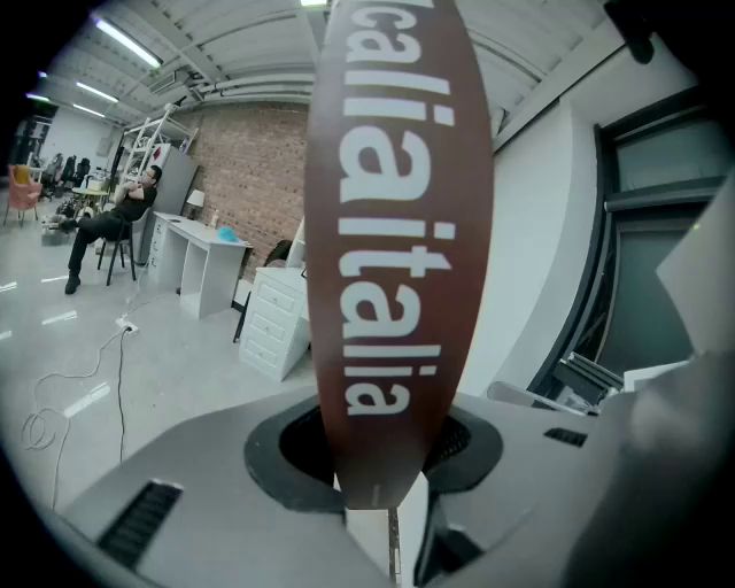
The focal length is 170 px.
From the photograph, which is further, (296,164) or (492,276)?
(296,164)

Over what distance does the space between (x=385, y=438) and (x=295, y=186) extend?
2.049 m

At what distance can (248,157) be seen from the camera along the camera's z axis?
1.486 meters

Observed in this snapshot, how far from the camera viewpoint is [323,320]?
0.051 metres

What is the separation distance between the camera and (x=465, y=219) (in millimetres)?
39

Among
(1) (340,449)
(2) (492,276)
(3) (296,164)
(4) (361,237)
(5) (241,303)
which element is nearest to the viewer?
(4) (361,237)

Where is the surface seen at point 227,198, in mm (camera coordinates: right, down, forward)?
(-1688, -1174, 1580)

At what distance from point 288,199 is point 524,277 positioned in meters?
2.022

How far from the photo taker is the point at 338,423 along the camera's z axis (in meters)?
0.065

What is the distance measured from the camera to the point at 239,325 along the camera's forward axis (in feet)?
4.208

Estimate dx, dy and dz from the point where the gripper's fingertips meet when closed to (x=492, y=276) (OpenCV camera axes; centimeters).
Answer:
(70.6, -16.7, 77.1)

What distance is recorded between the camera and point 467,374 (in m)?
0.730

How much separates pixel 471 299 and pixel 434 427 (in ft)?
0.200

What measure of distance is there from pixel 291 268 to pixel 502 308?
4.992ft

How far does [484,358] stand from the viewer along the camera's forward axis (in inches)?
26.84

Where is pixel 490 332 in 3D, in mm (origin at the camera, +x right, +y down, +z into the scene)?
(580, 175, 718)

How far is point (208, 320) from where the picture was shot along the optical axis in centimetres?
132.6

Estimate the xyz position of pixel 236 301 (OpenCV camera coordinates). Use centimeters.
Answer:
(-155.5, 6.7, 174.5)

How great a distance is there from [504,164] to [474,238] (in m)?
2.023

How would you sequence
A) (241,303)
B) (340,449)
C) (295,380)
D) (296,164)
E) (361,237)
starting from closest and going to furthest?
(361,237) → (340,449) → (295,380) → (296,164) → (241,303)

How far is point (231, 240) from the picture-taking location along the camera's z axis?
142.1 cm

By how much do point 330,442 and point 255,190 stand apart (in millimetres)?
2311

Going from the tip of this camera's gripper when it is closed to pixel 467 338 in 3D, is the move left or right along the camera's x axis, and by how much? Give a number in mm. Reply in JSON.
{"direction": "right", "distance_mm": 24}

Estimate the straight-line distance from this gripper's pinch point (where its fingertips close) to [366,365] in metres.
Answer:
0.064

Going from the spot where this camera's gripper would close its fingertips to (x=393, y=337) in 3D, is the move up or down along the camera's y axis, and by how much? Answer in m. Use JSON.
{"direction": "up", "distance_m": 0.041}

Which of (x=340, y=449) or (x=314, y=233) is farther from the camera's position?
(x=340, y=449)
